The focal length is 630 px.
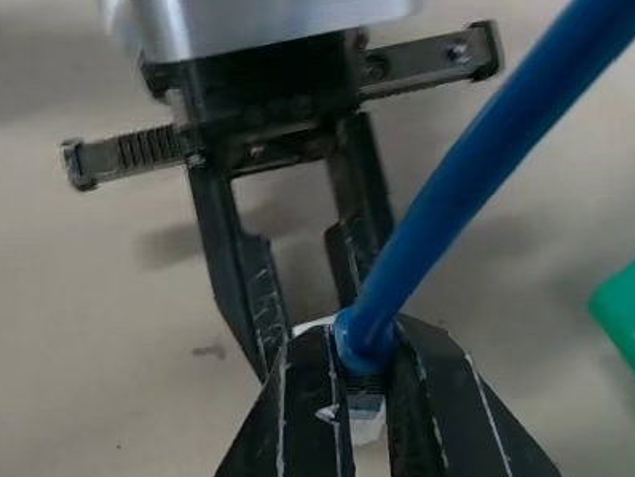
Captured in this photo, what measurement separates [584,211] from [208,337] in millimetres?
117

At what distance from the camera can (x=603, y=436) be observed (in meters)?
0.149

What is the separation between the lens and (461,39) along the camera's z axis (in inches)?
6.32

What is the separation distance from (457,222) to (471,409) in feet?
0.069

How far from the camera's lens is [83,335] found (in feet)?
0.534

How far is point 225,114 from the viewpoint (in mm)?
135

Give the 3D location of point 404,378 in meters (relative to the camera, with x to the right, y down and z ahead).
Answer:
(0.011, 0.018, 0.079)

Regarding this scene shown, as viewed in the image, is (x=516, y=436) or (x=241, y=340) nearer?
(x=516, y=436)

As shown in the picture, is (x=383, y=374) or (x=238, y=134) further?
(x=238, y=134)

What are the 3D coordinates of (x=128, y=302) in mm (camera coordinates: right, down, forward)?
(-51, 17, 169)

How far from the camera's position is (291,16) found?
0.356ft

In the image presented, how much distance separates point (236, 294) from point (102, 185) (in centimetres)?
7.5

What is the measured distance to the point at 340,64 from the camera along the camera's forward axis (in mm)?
138

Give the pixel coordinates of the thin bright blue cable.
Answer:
[516,112]

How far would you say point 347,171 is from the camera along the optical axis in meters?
0.151

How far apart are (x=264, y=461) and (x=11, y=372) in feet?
0.387

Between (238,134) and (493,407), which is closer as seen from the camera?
(493,407)

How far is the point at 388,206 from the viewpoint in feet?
0.496
